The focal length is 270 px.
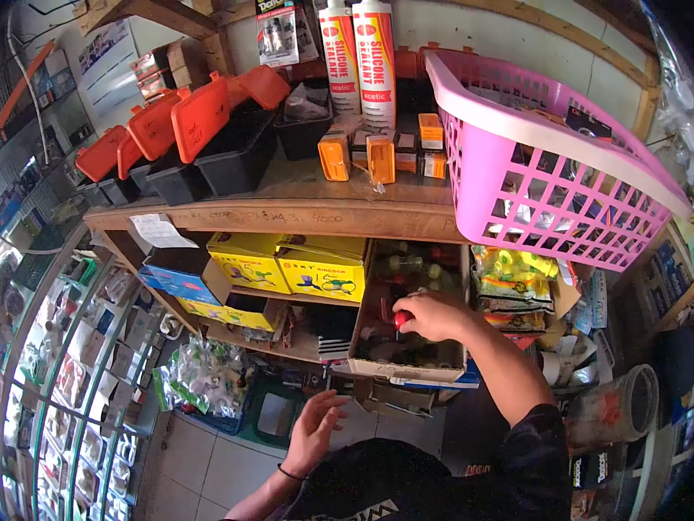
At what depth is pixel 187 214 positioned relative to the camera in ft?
1.084

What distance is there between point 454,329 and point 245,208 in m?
0.315

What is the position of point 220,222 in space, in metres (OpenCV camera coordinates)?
(-0.172, -0.053, 0.333)

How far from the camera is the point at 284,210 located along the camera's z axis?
30.9 centimetres

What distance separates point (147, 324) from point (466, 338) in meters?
1.405

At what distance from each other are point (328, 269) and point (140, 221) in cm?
34.8

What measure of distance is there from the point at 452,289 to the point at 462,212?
303mm

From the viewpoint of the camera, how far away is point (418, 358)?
1.407 feet

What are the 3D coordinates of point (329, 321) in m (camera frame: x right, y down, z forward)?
(-0.045, 0.162, 0.697)

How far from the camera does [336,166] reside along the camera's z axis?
30.1 centimetres

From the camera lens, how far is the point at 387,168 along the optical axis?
0.291 m

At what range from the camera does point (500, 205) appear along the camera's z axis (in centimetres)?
20.2

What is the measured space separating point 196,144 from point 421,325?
390 mm

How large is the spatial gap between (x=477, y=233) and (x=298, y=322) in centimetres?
59.1

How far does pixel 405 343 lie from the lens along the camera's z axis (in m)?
0.429

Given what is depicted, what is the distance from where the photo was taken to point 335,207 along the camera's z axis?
0.976ft

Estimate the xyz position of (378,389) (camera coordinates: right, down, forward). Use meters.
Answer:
(0.146, 0.556, 1.056)

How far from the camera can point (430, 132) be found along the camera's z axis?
0.280 m
